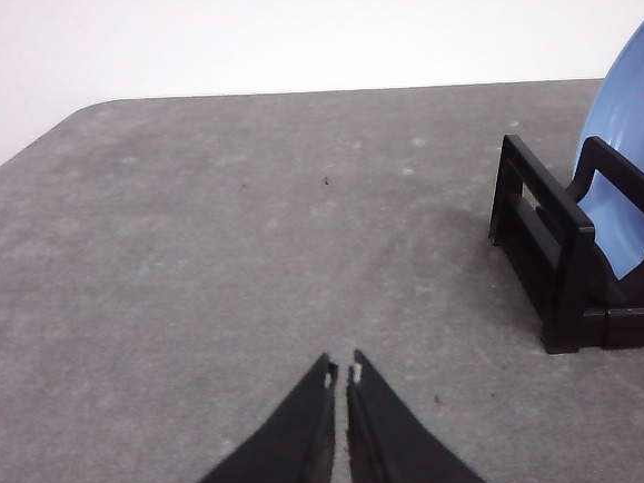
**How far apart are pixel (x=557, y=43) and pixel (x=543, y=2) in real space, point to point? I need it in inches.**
2.2in.

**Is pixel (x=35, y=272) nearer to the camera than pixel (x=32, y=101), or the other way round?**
Pixel (x=35, y=272).

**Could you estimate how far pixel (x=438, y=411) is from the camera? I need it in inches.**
9.7in.

